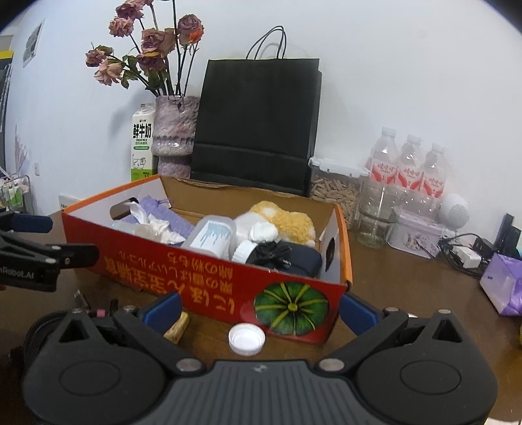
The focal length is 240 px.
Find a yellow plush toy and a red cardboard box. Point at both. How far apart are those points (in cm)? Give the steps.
Yellow plush toy: pixel (296, 228), depth ≈ 33.2 cm
Red cardboard box: pixel (220, 289), depth ≈ 19.5 cm
Offset in the image plane ≈ 9.9 cm
Depth offset = 33.2 − 19.5 = 13.7 cm
Distance = √(offset in the image plane² + depth offset²) = √(9.9² + 13.7²) = 16.9 cm
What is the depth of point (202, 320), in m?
0.212
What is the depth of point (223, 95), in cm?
44.8
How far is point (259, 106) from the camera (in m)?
0.435
